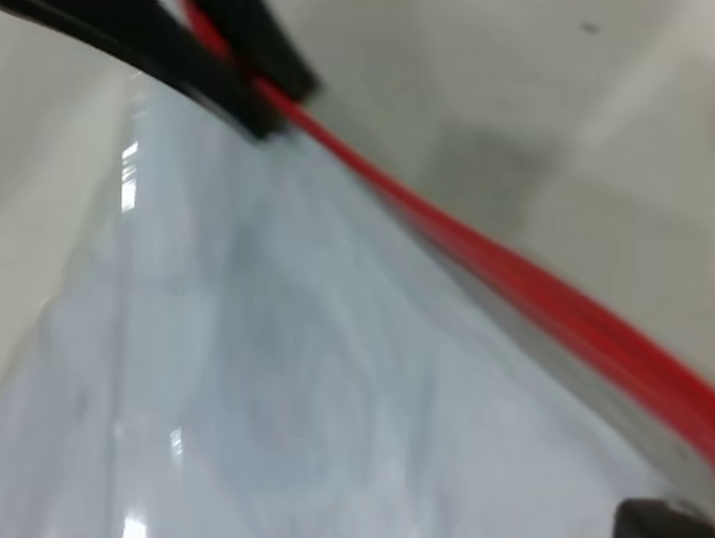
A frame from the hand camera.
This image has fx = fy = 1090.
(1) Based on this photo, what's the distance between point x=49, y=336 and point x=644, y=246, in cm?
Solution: 20.9 cm
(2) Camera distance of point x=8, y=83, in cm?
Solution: 47.3 cm
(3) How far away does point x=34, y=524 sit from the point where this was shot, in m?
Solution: 0.348 m
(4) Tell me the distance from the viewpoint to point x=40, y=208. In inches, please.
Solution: 16.8 in
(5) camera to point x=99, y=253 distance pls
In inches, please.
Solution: 14.6 in
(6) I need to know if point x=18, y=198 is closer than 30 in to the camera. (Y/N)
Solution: Y
